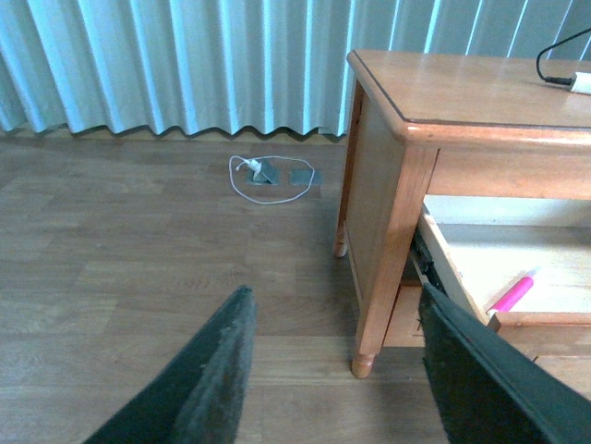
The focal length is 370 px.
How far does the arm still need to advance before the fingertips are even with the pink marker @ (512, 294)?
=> It's 27.0 centimetres.
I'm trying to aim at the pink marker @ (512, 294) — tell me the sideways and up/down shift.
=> Shift it 25.8 centimetres right and 23.1 centimetres down.
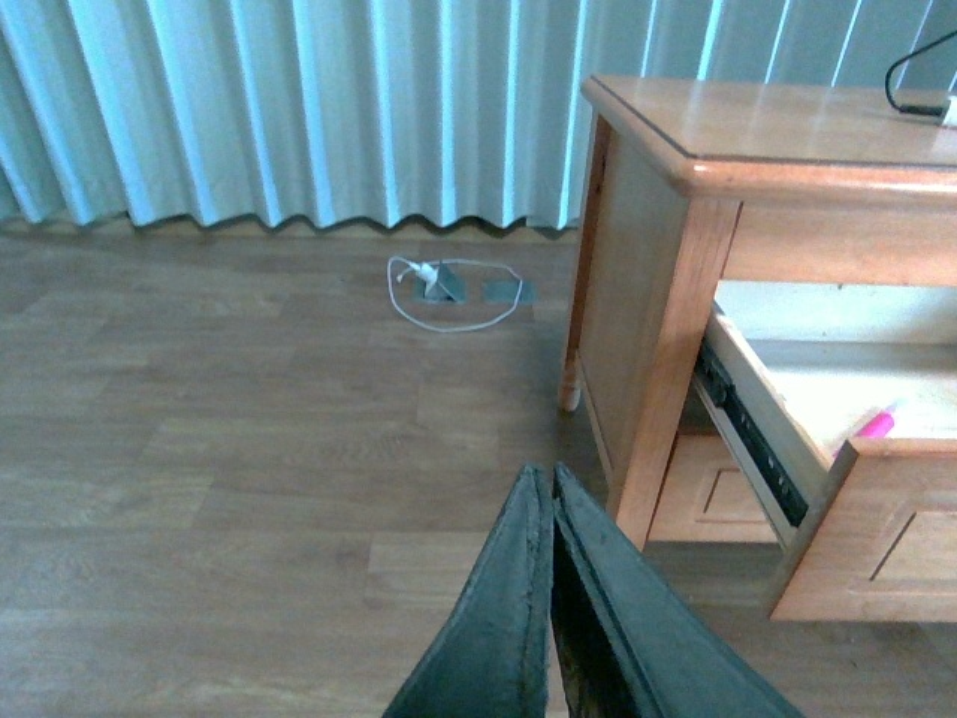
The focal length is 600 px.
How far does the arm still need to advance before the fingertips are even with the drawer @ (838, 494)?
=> It's 15.4 centimetres.
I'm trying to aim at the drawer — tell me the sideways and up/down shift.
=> Shift it 17.7 centimetres right and 14.4 centimetres down.
